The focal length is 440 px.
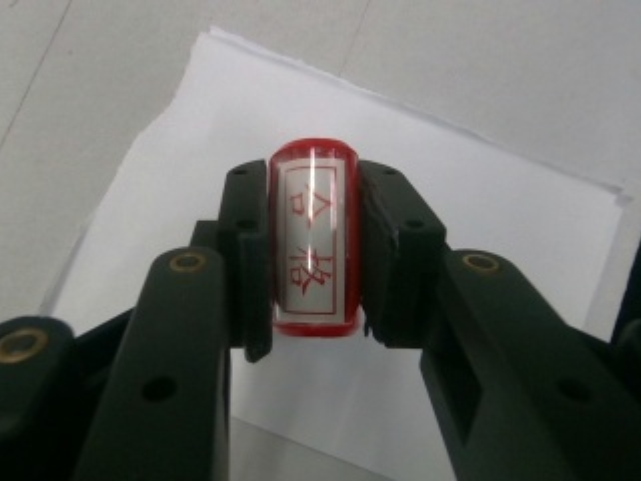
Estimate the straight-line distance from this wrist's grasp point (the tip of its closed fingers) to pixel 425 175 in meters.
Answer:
0.053

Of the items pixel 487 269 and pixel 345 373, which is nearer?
pixel 487 269

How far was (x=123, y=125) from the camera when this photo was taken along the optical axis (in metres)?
0.132

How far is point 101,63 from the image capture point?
0.437ft

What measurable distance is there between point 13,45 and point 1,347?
12.0 cm

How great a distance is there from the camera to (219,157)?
0.134 meters

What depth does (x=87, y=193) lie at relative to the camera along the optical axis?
5.08 inches

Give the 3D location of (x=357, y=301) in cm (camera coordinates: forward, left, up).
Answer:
(10.2, -0.8, -1.4)

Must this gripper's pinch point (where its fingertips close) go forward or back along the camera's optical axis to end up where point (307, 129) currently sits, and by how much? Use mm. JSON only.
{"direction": "forward", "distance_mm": 30}

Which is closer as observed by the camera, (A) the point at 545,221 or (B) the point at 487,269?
(B) the point at 487,269

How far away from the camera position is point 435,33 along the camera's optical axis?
14.8 cm

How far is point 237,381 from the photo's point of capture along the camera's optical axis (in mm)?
128

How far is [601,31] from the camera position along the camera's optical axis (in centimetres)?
15.5

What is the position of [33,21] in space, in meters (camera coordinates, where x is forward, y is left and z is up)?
(0.132, 0.093, 0.071)

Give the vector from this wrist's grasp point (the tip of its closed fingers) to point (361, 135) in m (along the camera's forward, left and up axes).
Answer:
(0.032, -0.018, 0.029)

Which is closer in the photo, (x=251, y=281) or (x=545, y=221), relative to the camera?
(x=251, y=281)

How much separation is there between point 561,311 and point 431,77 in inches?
3.36

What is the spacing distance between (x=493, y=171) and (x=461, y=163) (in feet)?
0.035

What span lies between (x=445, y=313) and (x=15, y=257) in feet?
0.408

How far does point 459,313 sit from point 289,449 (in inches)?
3.17

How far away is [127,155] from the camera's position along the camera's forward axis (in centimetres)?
13.1

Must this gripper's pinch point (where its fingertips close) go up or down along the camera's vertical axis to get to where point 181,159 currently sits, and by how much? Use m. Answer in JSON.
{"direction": "up", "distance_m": 0.021}

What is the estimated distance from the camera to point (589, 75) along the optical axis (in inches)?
6.01

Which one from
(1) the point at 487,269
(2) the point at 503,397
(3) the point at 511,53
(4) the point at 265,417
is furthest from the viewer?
(3) the point at 511,53

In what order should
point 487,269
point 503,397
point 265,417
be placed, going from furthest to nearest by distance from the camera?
point 265,417
point 487,269
point 503,397

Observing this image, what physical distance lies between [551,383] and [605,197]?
0.372ft

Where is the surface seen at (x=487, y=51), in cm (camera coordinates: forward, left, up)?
(14.9, -5.5, 6.3)
